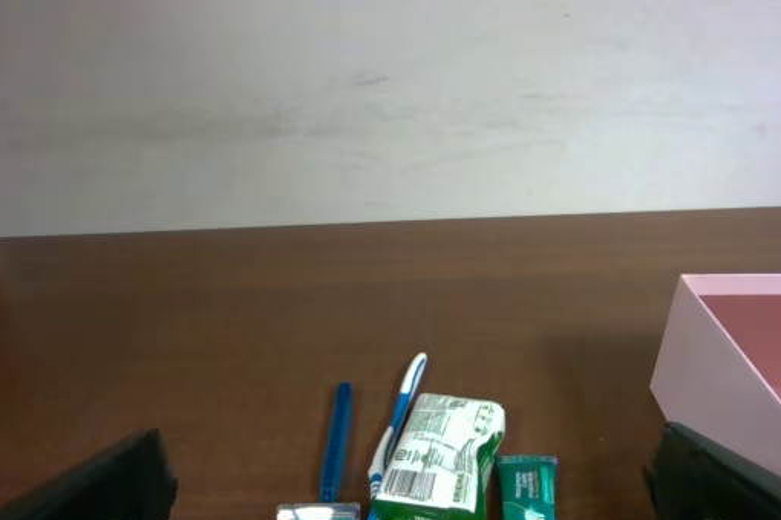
### Suppose the image were accidentally flipped top-to-bottom. On which side of centre would the toothpaste tube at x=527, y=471 then be, right or left?
right

### Of the two upright gridlines in a rule-of-thirds overlay, which one, left or right, is more distant from the toothpaste tube?
left

